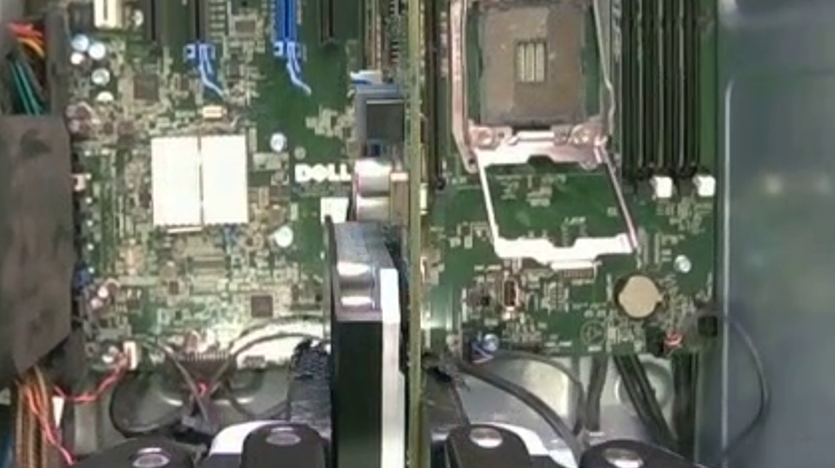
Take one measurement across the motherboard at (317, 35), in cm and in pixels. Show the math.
Real size ~ 30.2 cm
Opposite edges: (72, 41), (712, 26)
Size in the image = sqrt((712 - 72)**2 + (41 - 26)**2) = 640 px
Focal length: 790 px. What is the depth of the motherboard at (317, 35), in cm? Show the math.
Depth = focal length * real size / size in the image = 790 * 30.2 / 640 = 37.3 cm
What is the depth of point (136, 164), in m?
0.370
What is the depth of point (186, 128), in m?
0.370
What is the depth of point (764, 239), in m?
0.342
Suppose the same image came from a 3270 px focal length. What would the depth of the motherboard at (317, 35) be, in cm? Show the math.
Depth = focal length * real size / size in the image = 3270 * 30.2 / 640 = 154.3 cm
